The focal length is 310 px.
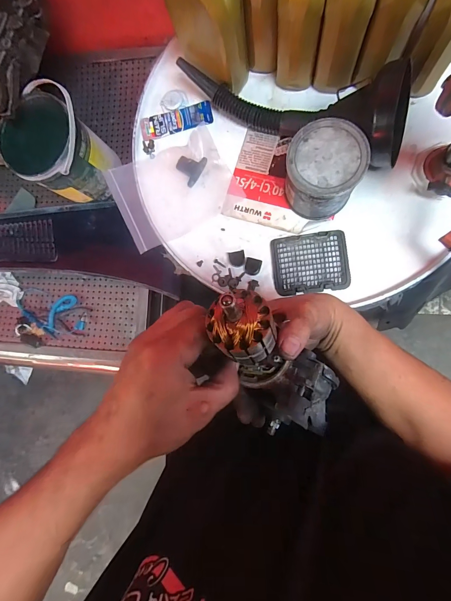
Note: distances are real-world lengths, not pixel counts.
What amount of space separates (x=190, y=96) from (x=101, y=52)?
20.77 inches

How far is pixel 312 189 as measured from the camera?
404mm

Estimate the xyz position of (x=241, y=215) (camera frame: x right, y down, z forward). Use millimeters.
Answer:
(27, -142, 515)

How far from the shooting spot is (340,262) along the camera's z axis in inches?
18.60

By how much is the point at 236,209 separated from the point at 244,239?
0.183 feet

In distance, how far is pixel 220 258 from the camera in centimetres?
51.1

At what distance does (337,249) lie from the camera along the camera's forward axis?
1.551 ft

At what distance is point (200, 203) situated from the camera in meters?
0.53

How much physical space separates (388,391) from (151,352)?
24.7 cm

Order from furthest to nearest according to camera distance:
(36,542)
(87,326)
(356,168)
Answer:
(87,326) → (356,168) → (36,542)

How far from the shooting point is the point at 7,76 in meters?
0.60

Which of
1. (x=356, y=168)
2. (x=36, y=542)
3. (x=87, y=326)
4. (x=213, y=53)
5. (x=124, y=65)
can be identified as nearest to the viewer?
(x=36, y=542)

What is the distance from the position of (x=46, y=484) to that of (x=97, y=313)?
0.62m

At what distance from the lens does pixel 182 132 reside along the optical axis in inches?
21.24

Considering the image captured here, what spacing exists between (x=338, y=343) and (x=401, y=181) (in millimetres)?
324

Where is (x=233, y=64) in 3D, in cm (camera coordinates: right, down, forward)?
(1.2, -36.8, 47.9)

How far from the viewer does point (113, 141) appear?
0.84 metres

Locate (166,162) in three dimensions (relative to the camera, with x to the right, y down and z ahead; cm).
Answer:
(-10.3, -23.9, 53.4)

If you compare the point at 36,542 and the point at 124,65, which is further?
the point at 124,65

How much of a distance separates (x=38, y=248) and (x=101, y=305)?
228mm

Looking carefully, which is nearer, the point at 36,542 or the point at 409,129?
the point at 36,542

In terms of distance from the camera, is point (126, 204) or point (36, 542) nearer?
point (36, 542)

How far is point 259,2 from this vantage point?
0.41 m
